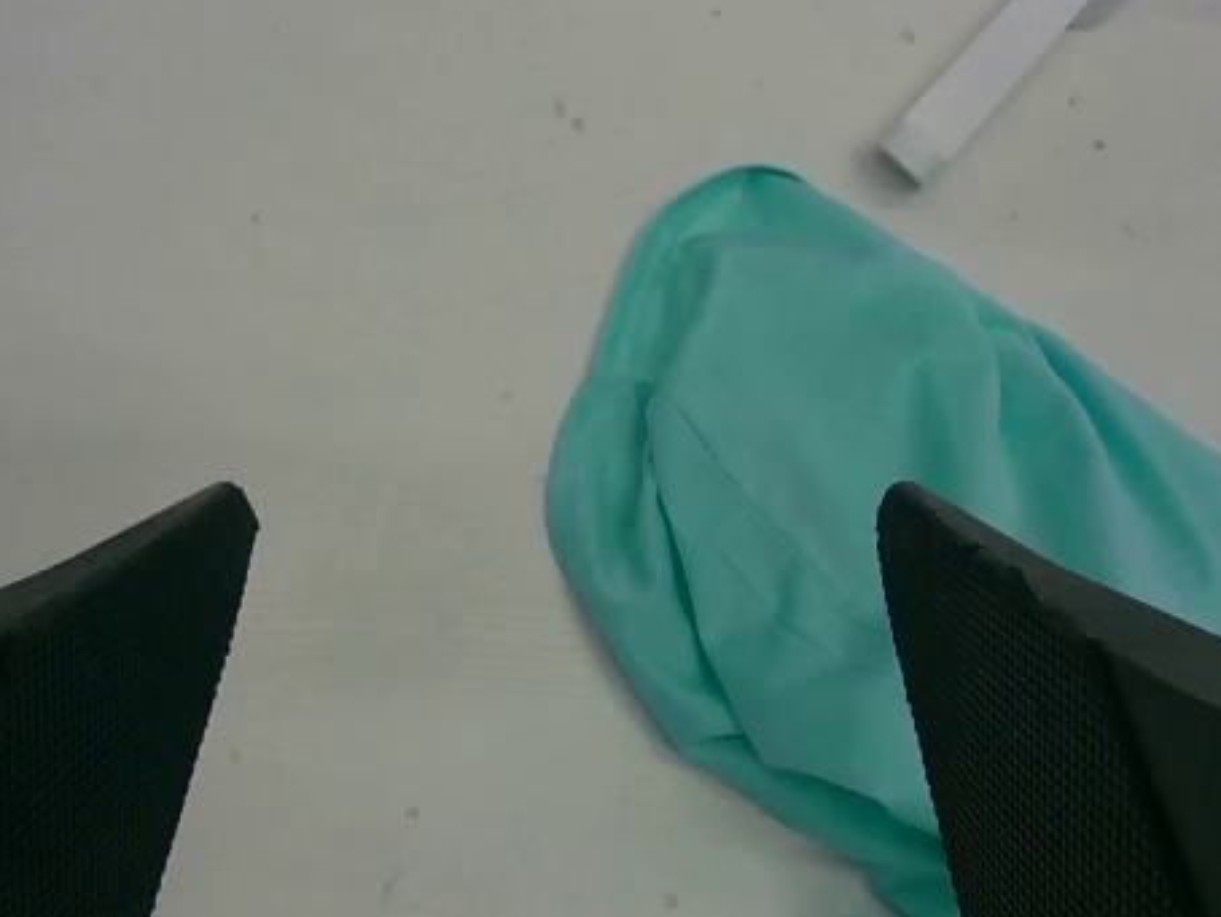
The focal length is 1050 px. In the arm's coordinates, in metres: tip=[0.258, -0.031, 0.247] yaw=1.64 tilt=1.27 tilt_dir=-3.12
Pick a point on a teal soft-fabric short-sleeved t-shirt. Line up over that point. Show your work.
Teal soft-fabric short-sleeved t-shirt: pixel (792, 364)
Going straight down, the gripper lands at: (459, 738)
Offset right in the picture: about 0.119 m
Offset up in the picture: about 0.139 m
Picture right, in the arm's axes = (cos(yaw), sin(yaw)) = (cos(1.64), sin(1.64)) = (-0.069, 0.998)
Picture up, in the arm's axes = (-sin(yaw), cos(yaw)) = (-0.998, -0.069)
Move = offset right * picture right + offset up * picture up = 0.119 * (-0.069, 0.998) + 0.139 * (-0.998, -0.069) = (-0.147, 0.109) m
New position = tip + move = (0.258, -0.031) + (-0.147, 0.109) = (0.111, 0.078) m
Distance to move = sqrt((-0.147)^2 + 0.109^2) = 0.183 m
Already lined up (within 0.02 m)? 0.183 >= 0.02, so no
